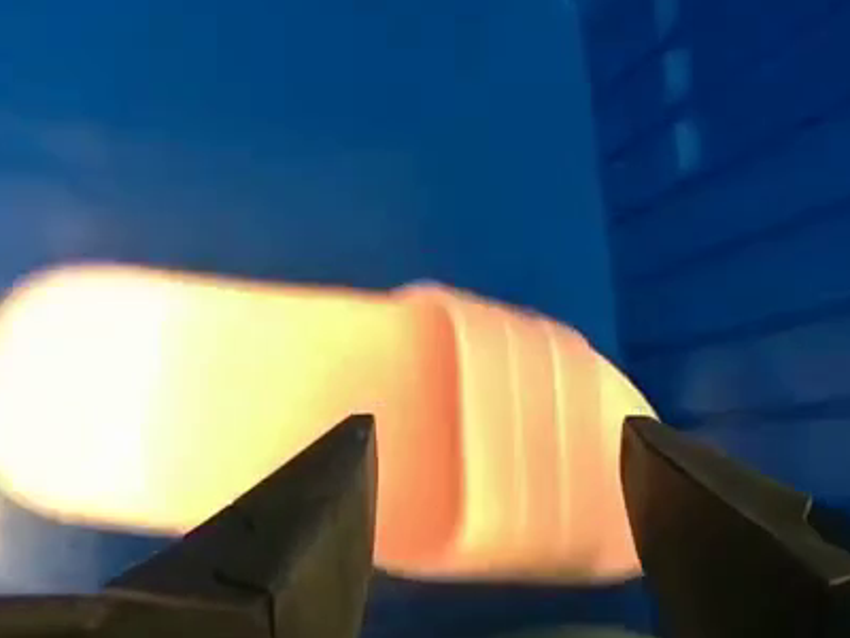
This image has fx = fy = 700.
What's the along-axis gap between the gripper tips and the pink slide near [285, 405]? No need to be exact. 11 centimeters from the fingertips.
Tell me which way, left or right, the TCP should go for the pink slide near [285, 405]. Should be left.
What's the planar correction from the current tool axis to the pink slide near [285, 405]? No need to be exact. Move 6 centimeters left and 5 centimeters down.
